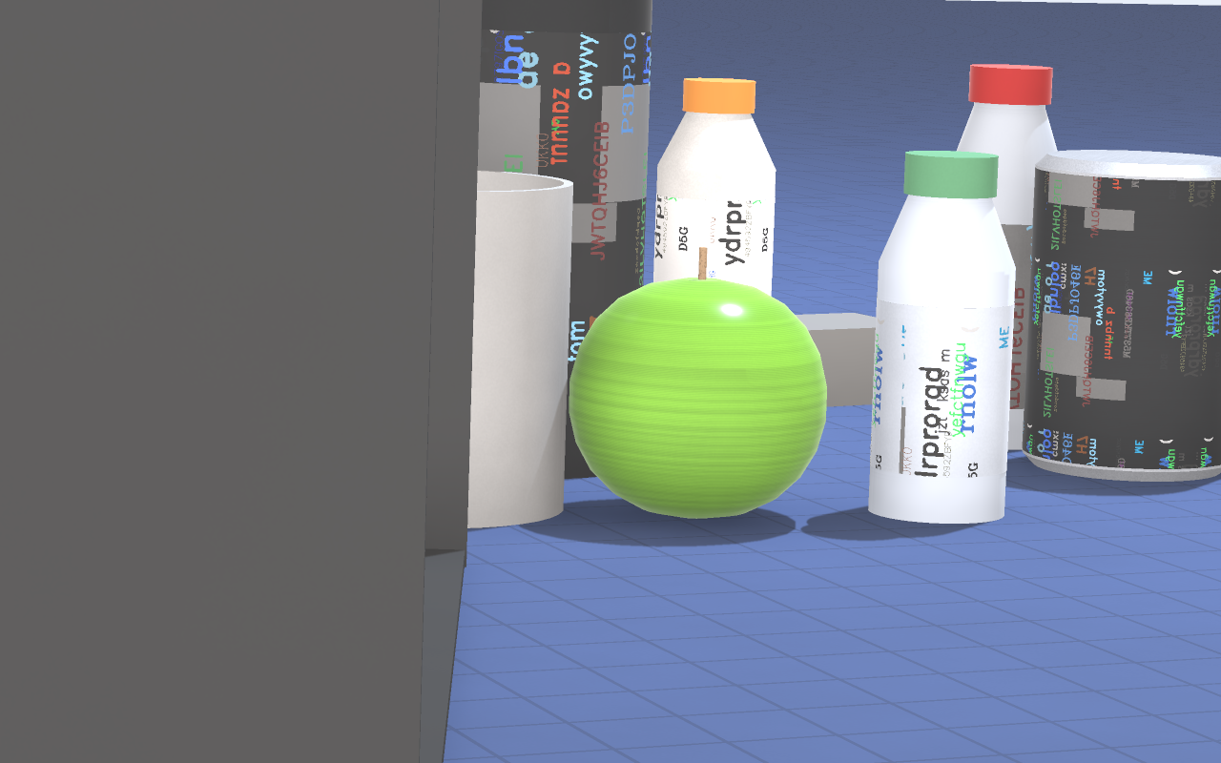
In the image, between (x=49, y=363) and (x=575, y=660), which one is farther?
(x=575, y=660)

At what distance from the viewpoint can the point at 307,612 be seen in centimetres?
63.7

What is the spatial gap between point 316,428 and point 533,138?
66.2 cm

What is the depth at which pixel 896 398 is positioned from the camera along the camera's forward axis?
4.074 ft

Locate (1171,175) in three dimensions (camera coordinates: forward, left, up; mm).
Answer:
(1324, -192, 71)

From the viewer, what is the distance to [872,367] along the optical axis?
151.1cm

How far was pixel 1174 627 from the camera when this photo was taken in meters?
1.080

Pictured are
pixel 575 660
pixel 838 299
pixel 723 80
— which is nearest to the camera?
pixel 575 660

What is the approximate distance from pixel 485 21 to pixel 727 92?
32.0cm

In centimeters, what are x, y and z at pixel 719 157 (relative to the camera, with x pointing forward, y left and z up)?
(159.1, -4.5, 9.2)

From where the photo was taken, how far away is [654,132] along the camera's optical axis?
3.036 m

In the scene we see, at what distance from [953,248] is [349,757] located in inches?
24.40

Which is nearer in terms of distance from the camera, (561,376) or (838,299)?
(561,376)

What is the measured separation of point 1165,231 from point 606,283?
0.635 ft

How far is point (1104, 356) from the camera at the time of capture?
1.334 m

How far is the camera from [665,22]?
17.073 ft

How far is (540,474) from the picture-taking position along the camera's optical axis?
121.8 centimetres

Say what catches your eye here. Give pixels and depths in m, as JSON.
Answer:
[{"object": "bottle", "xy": [943, 347], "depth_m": 1.233}]
